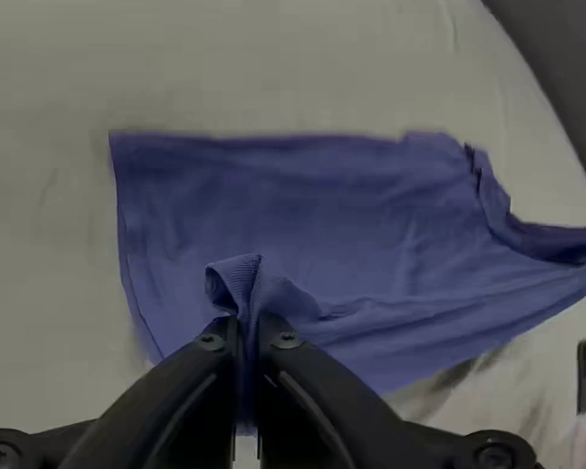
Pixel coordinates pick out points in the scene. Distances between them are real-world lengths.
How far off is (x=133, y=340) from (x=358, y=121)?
0.396 meters

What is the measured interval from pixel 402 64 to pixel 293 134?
32.4cm

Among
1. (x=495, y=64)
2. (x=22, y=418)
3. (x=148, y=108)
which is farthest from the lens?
(x=495, y=64)

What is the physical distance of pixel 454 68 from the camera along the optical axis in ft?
2.100

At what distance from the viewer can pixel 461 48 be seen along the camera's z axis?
2.303 feet

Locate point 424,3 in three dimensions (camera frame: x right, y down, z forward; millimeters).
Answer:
(376, -588, 731)

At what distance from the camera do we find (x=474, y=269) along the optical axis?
1.138 ft

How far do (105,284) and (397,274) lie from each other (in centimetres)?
25.6

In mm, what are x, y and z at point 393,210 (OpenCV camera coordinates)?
(100, -21, 331)

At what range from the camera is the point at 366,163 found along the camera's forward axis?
410 millimetres

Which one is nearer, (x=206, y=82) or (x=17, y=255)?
(x=17, y=255)

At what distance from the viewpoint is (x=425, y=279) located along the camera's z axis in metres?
0.292

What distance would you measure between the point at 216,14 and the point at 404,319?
0.484m

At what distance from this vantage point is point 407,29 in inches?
24.82

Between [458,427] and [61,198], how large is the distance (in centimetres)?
54.1

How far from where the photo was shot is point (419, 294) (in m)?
0.279

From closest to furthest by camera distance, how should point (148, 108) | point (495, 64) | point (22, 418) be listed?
point (22, 418)
point (148, 108)
point (495, 64)

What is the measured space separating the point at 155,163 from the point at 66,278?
0.472 ft

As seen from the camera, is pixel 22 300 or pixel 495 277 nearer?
pixel 22 300

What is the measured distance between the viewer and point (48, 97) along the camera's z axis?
303 millimetres

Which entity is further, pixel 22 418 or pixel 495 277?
pixel 495 277

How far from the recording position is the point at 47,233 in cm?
26.9

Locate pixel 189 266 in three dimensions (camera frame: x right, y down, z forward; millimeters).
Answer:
(-66, 22, 214)
